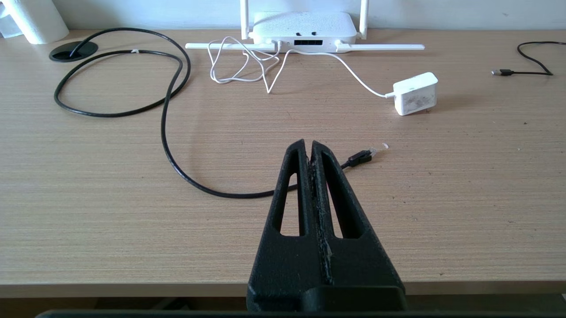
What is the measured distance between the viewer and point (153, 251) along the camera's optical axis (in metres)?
0.305

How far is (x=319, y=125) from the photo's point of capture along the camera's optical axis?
42.8 cm

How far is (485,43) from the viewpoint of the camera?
582mm

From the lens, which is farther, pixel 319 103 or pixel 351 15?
pixel 351 15

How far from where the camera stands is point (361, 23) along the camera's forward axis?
1.893 feet

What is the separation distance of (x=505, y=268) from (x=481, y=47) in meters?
0.478

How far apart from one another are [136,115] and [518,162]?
0.556 meters

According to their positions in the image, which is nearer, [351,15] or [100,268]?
[100,268]

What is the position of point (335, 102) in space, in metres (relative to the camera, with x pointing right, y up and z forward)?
(0.084, 0.097, 0.462)

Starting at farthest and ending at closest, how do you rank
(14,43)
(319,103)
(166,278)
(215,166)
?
(14,43), (319,103), (215,166), (166,278)

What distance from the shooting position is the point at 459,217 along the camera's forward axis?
0.324 meters

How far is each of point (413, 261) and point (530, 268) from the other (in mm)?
116

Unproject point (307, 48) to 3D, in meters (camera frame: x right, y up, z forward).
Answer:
(0.049, 0.226, 0.567)

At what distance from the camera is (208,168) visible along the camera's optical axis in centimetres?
37.7

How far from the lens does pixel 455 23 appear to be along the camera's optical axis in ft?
2.080

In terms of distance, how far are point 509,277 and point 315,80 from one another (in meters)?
0.381

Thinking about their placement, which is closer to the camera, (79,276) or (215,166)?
(79,276)

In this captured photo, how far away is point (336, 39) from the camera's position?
21.67 inches

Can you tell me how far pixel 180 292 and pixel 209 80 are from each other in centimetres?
36.0

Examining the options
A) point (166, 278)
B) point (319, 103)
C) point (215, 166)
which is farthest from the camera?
point (319, 103)

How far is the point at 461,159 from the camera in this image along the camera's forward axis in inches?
14.99

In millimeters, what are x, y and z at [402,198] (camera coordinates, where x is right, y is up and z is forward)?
(143, -43, 341)

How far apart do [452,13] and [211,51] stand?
526mm
